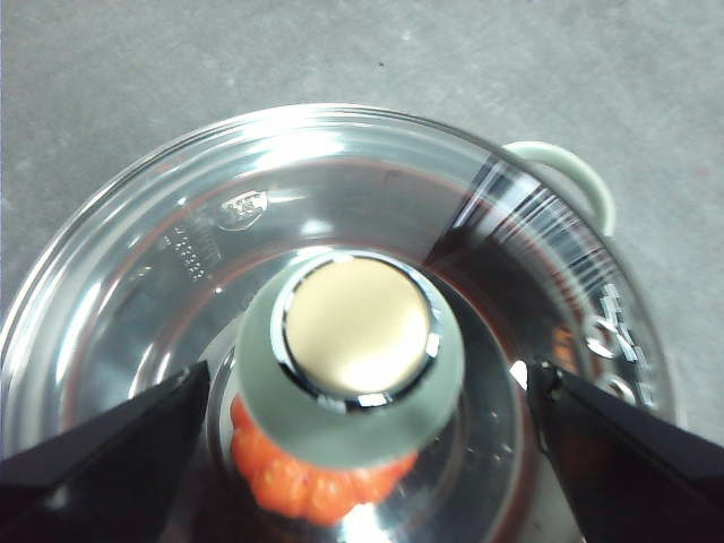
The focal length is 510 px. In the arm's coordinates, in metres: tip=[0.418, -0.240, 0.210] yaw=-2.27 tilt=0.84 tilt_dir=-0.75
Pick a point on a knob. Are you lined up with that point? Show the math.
Knob: pixel (351, 360)
Going straight down, the gripper lands at: (368, 380)
Error right in the image ≈ -0.005 m
Error up in the image ≈ 0.006 m
Image right, in the arm's axes = (cos(yaw), sin(yaw)) = (cos(-2.27), sin(-2.27)) = (-0.644, -0.765)
Image up, in the arm's axes = (-sin(yaw), cos(yaw)) = (0.765, -0.644)
Move = error right × image right + error up × image up = -0.005 × (-0.644, -0.765) + 0.006 × (0.765, -0.644) = (0.008, 0.000) m
New position = tip + move = (0.418, -0.240) + (0.008, 0.000) = (0.426, -0.240) m
Length of the move = √(0.008² + 0.000²) = 0.008 m
Lined up (within 0.02 m)? 0.008 < 0.02, so yes
